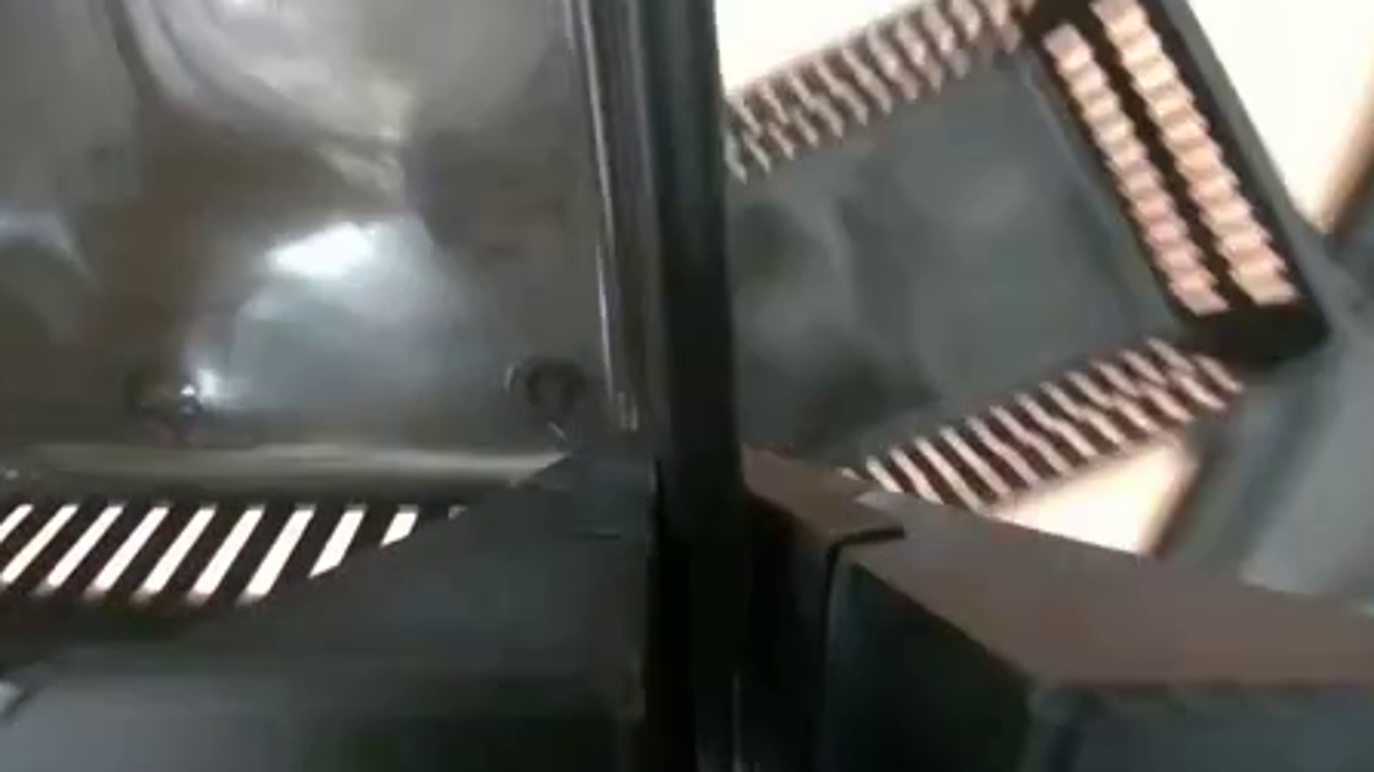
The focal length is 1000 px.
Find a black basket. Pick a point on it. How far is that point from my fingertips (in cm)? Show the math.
Where the fingertips would meet: at (648, 492), depth ≈ 11.0 cm
Black basket: at (1022, 281), depth ≈ 27.3 cm
Ahead = object depth − fingertip depth = 27.3 − 11.0 = 16.3 cm
Right of the fingertips ≈ 11.8 cm
Down from the fingertips ≈ -2.9 cm
Total distance = √(ahead² + right² + down²) = √(16.3² + 11.8² + (-2.9)²) = 20.3 cm
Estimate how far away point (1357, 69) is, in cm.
25.9
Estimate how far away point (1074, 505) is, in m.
0.27
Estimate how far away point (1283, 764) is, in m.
0.04
